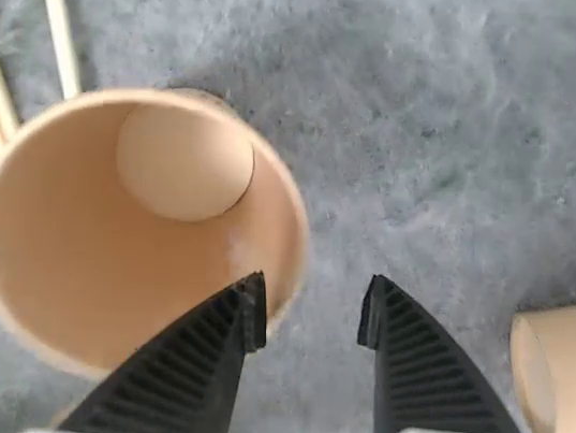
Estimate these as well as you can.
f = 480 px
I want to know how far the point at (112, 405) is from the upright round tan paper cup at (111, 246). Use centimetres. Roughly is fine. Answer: About 9 cm.
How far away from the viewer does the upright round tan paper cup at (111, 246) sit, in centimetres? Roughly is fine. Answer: It's about 17 cm away.
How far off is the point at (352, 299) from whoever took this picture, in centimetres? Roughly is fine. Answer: About 22 cm from the camera.
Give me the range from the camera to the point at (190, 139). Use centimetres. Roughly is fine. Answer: About 19 cm.
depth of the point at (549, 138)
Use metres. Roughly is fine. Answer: I'd estimate 0.19 m.
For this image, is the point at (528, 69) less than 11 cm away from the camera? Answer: no
